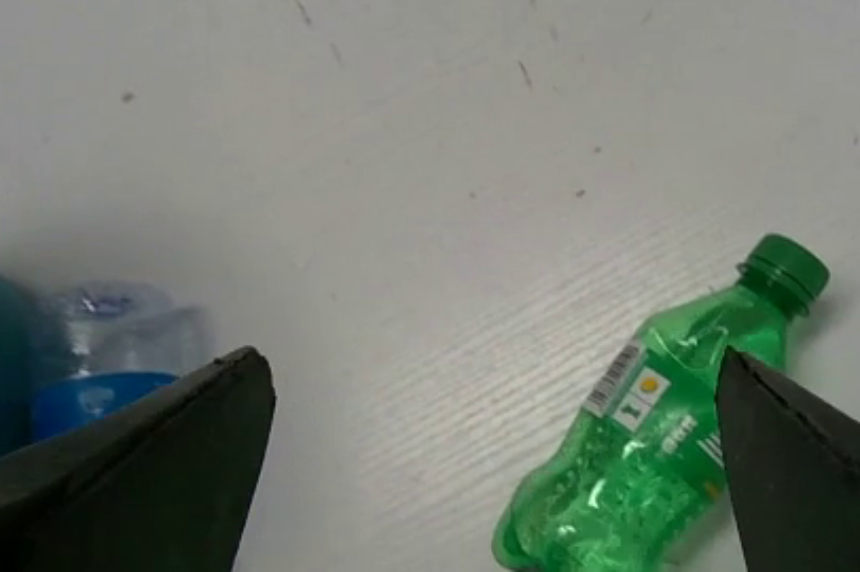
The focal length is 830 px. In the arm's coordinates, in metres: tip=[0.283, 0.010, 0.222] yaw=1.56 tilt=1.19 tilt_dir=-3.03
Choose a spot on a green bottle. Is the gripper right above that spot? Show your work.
Green bottle: at (655, 437)
Where the gripper would land: (629, 447)
Offset right in the picture ≈ 0.009 m
Offset up in the picture ≈ 0.003 m
Picture right, in the arm's axes = (cos(yaw), sin(yaw)) = (cos(1.56), sin(1.56)) = (0.011, 1.000)
Picture up, in the arm's axes = (-sin(yaw), cos(yaw)) = (-1.000, 0.011)
Move = offset right × picture right + offset up × picture up = 0.009 × (0.011, 1.000) + 0.003 × (-1.000, 0.011) = (-0.003, 0.009) m
Goal = tip + move = (0.283, 0.010) + (-0.003, 0.009) = (0.280, 0.019) m
Length of the move = √((-0.003)² + 0.009²) = 0.009 m
Lined up (within 0.02 m)? 0.009 < 0.02, so yes
